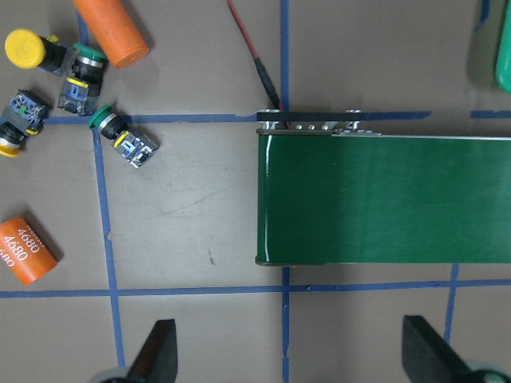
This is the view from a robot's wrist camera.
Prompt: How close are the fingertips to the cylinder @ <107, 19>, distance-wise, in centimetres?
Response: It's 38.8 centimetres.

